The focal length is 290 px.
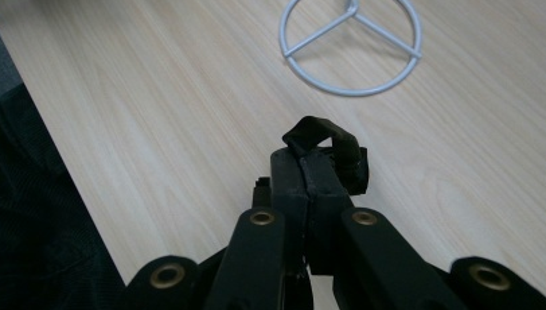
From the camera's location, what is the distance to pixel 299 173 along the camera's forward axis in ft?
0.317

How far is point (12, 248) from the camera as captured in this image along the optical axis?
26.6 cm

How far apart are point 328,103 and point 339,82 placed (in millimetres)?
23

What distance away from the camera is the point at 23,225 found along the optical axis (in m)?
0.270

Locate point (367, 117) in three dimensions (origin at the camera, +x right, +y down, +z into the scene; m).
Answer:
(0.084, -0.033, 0.261)

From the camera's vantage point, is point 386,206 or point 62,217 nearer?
point 386,206

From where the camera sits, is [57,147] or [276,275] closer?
[276,275]

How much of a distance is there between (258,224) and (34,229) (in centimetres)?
30.6

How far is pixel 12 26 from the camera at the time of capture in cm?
30.4

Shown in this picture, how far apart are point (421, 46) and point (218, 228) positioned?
0.826ft

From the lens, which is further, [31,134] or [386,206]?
[31,134]

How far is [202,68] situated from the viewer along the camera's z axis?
282mm

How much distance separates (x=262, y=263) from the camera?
5.9cm

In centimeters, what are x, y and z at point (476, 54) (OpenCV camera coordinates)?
(19.3, -9.5, 27.6)

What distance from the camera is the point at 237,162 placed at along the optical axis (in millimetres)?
253

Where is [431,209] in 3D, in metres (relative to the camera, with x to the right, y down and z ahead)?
(0.127, 0.044, 0.236)

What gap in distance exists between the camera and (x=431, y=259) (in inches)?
8.86

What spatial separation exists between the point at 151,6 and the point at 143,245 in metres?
0.242

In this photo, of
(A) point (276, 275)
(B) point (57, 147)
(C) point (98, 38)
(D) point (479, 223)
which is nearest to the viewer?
(A) point (276, 275)

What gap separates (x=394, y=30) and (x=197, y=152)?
0.736ft

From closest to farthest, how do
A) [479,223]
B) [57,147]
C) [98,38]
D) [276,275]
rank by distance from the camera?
[276,275] < [479,223] < [57,147] < [98,38]

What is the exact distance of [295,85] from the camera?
0.895ft

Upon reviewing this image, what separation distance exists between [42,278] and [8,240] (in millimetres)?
46
